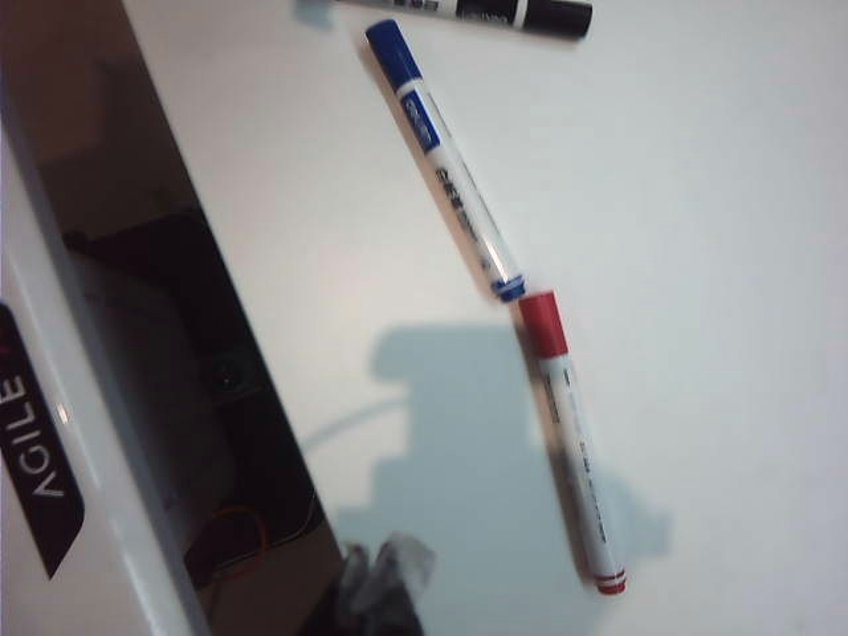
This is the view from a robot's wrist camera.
the red cap located at x=539, y=312 major axis length:
0.03 m
